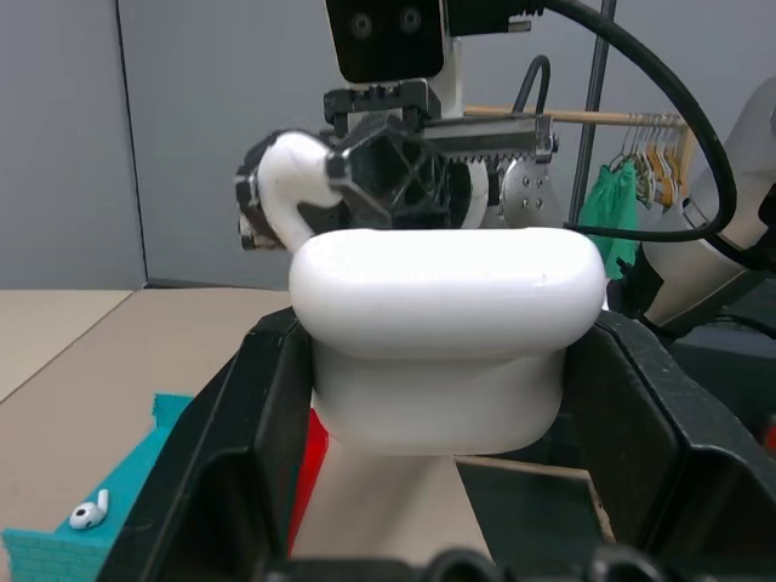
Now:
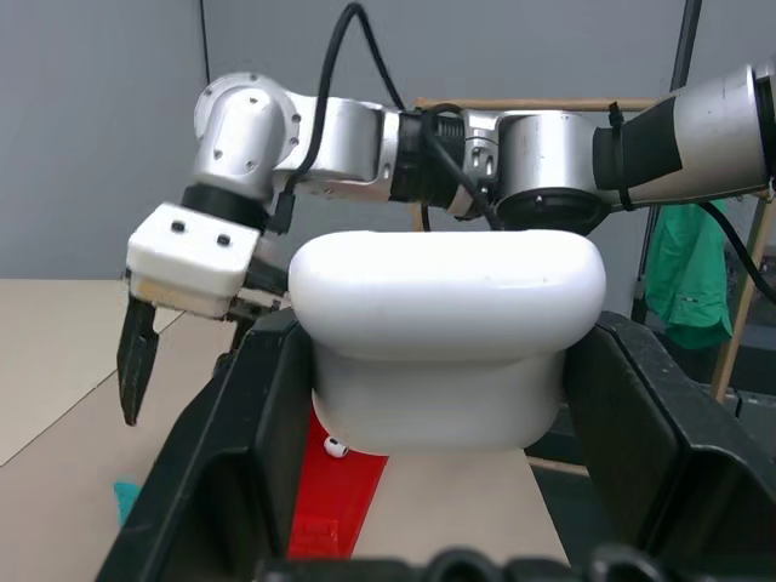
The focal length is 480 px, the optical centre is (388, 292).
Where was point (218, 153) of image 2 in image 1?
moved
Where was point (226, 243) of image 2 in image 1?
moved
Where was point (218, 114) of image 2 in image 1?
moved
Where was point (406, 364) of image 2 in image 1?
on the gripper
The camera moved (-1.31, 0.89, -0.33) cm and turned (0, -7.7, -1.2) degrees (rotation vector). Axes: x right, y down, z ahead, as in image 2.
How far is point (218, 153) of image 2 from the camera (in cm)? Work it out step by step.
In image 1: it moved, so can't triangulate
Depth ~ 25.9 cm
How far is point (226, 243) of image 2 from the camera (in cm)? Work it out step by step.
In image 1: it moved, so can't triangulate
Depth ~ 23.3 cm
